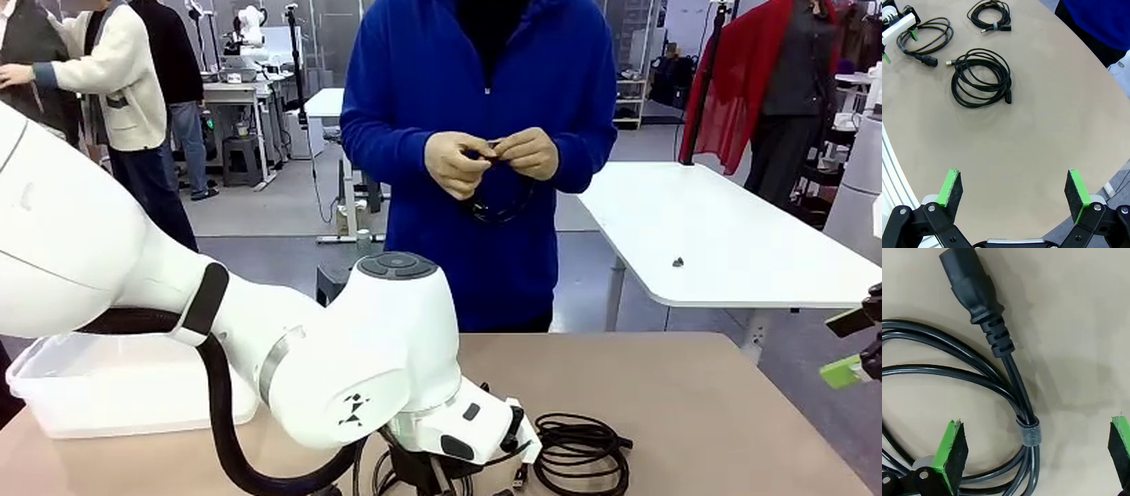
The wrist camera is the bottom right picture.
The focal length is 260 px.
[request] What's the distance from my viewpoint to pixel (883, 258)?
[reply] Roughly 14.6 cm from the viewpoint.
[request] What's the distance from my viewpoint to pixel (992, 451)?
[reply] Roughly 18.5 cm from the viewpoint.
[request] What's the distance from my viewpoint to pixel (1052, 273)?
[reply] Roughly 13.9 cm from the viewpoint.
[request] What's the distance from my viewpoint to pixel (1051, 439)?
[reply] Roughly 17.7 cm from the viewpoint.
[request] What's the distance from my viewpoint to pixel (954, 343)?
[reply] Roughly 15.3 cm from the viewpoint.
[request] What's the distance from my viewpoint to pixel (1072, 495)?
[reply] Roughly 19.4 cm from the viewpoint.
